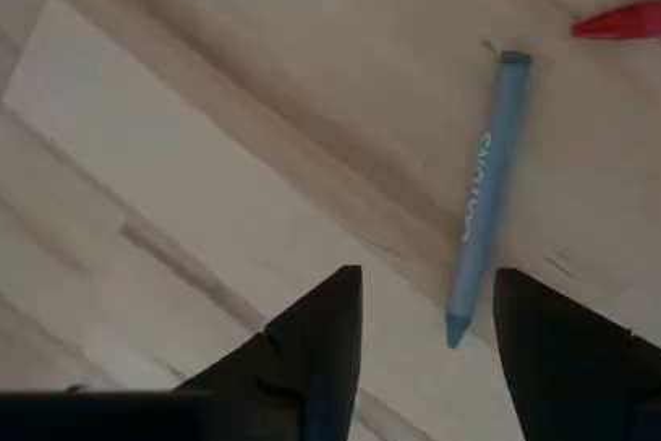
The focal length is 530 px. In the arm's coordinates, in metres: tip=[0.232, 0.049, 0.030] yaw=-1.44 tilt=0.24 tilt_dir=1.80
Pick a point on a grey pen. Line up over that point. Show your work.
Grey pen: pixel (501, 137)
Spot straight below the gripper: (463, 215)
Offset right in the image ≈ 0.009 m
Offset up in the image ≈ 0.024 m
Image right, in the arm's axes = (cos(yaw), sin(yaw)) = (cos(-1.44), sin(-1.44)) = (0.130, -0.991)
Image up, in the arm's axes = (-sin(yaw), cos(yaw)) = (0.991, 0.130)
Move = offset right × image right + offset up × image up = 0.009 × (0.130, -0.991) + 0.024 × (0.991, 0.130) = (0.025, -0.006) m
Target = tip + move = (0.232, 0.049) + (0.025, -0.006) = (0.257, 0.043) m
Distance to move = √(0.025² + (-0.006)²) = 0.026 m
Lined up to begin with (within 0.02 m)? 0.026 ≥ 0.02, so no
